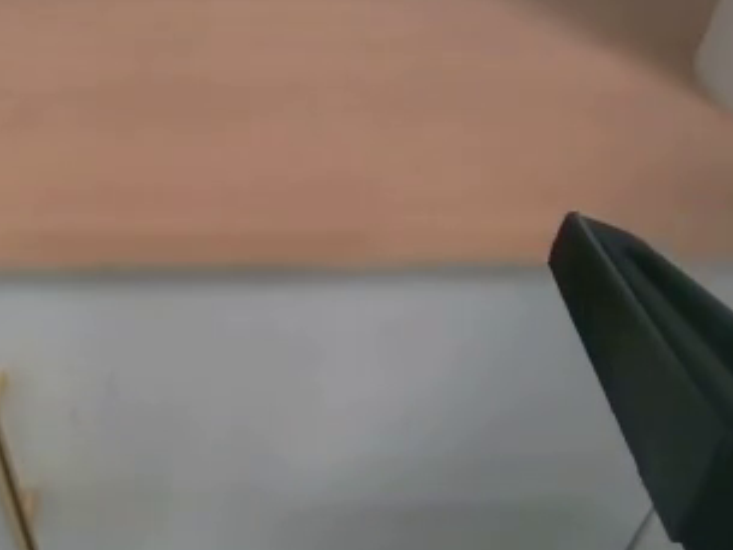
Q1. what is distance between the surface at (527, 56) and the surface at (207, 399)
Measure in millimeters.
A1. 245 millimeters

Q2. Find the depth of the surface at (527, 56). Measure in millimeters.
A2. 431 millimeters

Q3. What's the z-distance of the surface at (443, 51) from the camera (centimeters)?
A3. 42.8 centimeters

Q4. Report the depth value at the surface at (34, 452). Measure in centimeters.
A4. 35.4 centimeters

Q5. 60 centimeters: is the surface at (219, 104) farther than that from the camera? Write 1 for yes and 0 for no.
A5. 0

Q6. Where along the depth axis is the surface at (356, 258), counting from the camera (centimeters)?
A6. 29.1 centimeters

